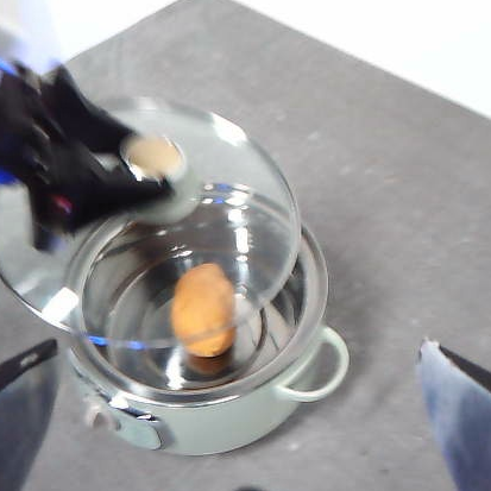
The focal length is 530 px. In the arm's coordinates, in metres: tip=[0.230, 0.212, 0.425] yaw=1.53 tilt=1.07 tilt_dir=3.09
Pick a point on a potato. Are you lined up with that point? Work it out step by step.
Potato: pixel (205, 308)
Where the gripper would land if lowered straight down: below the image
Error right in the image: about -0.025 m
Error up in the image: about 0.211 m
Image right, in the arm's axes = (cos(yaw), sin(yaw)) = (cos(1.53), sin(1.53)) = (0.041, 0.999)
Image up, in the arm's axes = (-sin(yaw), cos(yaw)) = (-0.999, 0.041)
Move = error right * image right + error up * image up = -0.025 * (0.041, 0.999) + 0.211 * (-0.999, 0.041) = (-0.212, -0.016) m
Goal = tip + move = (0.230, 0.212) + (-0.212, -0.016) = (0.018, 0.196) m
Distance to move = sqrt((-0.212)^2 + (-0.016)^2) = 0.213 m
Lined up (within 0.02 m)? 0.213 >= 0.02, so no
